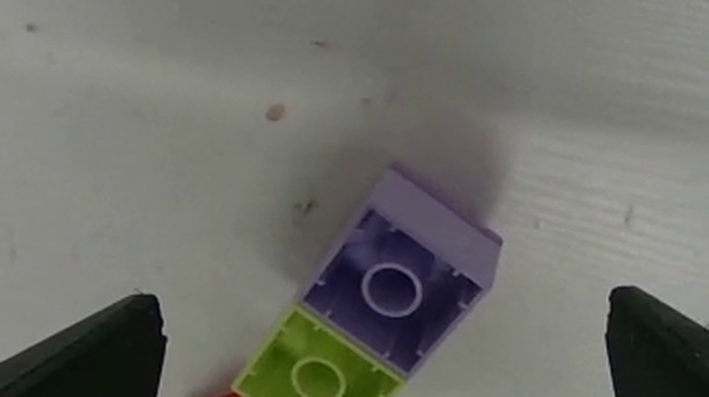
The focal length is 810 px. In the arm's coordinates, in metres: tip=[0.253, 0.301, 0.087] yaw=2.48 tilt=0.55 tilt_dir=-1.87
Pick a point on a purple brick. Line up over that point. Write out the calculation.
Purple brick: pixel (410, 267)
Where the gripper would land: (412, 252)
Gap right in the picture ≈ 0.001 m
Gap up in the picture ≈ -0.003 m
Picture right, in the arm's axes = (cos(yaw), sin(yaw)) = (cos(2.48), sin(2.48)) = (-0.789, 0.614)
Picture up, in the arm's axes = (-sin(yaw), cos(yaw)) = (-0.614, -0.789)
Move = gap right × picture right + gap up × picture up = 0.001 × (-0.789, 0.614) + (-0.003) × (-0.614, -0.789) = (0.001, 0.003) m
Target = tip + move = (0.253, 0.301) + (0.001, 0.003) = (0.254, 0.304) m
Distance to move = √(0.001² + 0.003²) = 0.003 m
Lined up before moving (within 0.02 m)? 0.003 < 0.02, so yes
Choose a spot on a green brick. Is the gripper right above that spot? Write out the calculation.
Green brick: pixel (310, 379)
Where the gripper would land: (412, 252)
Gap right in the picture ≈ -0.024 m
Gap up in the picture ≈ -0.035 m
Picture right, in the arm's axes = (cos(yaw), sin(yaw)) = (cos(2.48), sin(2.48)) = (-0.789, 0.614)
Picture up, in the arm's axes = (-sin(yaw), cos(yaw)) = (-0.614, -0.789)
Move = gap right × picture right + gap up × picture up = -0.024 × (-0.789, 0.614) + (-0.035) × (-0.614, -0.789) = (0.040, 0.013) m
Target = tip + move = (0.253, 0.301) + (0.040, 0.013) = (0.293, 0.314) m
Distance to move = √(0.040² + 0.013²) = 0.042 m
Lined up (within 0.02 m)? 0.042 ≥ 0.02, so no
